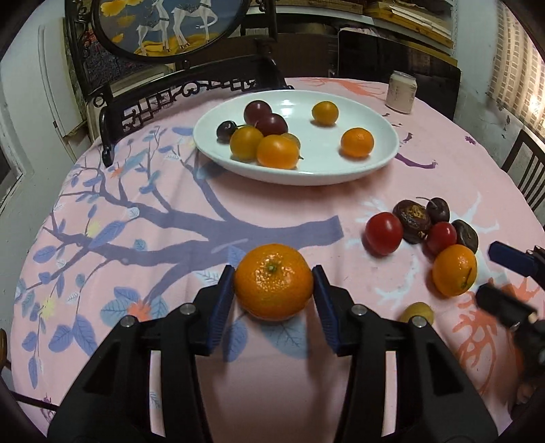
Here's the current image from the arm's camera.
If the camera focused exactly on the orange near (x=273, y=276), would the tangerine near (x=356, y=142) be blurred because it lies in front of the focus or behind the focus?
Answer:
Behind the focus
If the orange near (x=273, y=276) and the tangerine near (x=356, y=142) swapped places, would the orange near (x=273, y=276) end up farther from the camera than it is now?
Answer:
Yes
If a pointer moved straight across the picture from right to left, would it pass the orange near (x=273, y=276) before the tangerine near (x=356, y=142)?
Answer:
No
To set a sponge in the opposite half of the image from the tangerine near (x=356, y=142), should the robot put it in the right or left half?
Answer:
Left
